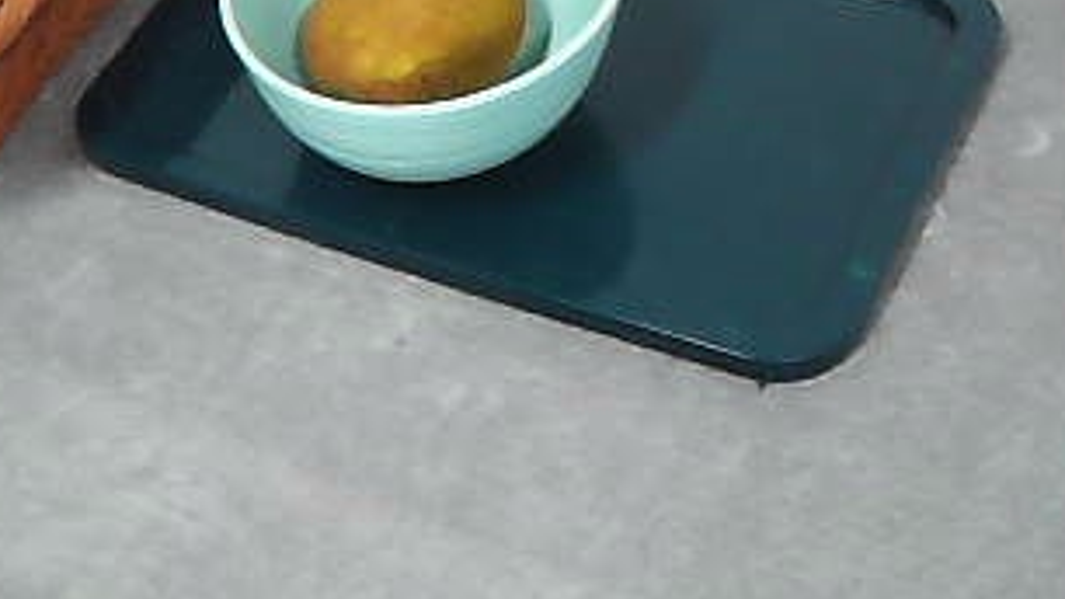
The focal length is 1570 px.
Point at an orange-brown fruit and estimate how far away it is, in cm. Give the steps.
Position in the image: (415, 19)
Edges: (304, 15), (527, 15)
Size in pixels = 527 − 304 = 223 px
True size ≈ 6.8 cm
Depth = focal length × true size ÷ size in pixels = 1570 × 6.8 ÷ 223 = 47.9 cm
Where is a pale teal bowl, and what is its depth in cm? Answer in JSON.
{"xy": [488, 127], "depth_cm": 44.5}
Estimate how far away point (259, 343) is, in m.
0.474
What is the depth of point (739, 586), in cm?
40.2
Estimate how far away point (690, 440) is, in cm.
42.9
